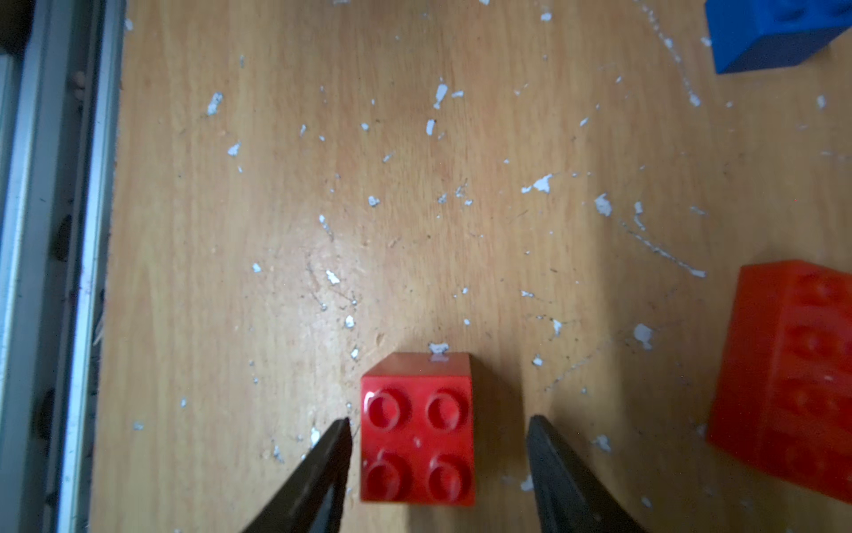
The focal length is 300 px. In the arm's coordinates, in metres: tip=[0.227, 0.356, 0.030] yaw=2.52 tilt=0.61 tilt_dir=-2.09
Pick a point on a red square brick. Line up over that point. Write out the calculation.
Red square brick: pixel (417, 439)
Spot straight below the gripper: (433, 434)
Offset right in the image ~ -0.003 m
Offset up in the image ~ 0.005 m
Image right, in the arm's axes = (cos(yaw), sin(yaw)) = (cos(2.52), sin(2.52)) = (-0.813, 0.582)
Image up, in the arm's axes = (-sin(yaw), cos(yaw)) = (-0.582, -0.813)
Move = offset right * image right + offset up * image up = -0.003 * (-0.813, 0.582) + 0.005 * (-0.582, -0.813) = (0.000, -0.006) m
Target = tip + move = (0.227, 0.356) + (0.000, -0.006) = (0.227, 0.350) m
Distance to move = sqrt(0.000**2 + (-0.006)**2) = 0.006 m
Lined up to begin with (within 0.02 m)? 0.006 < 0.02, so yes
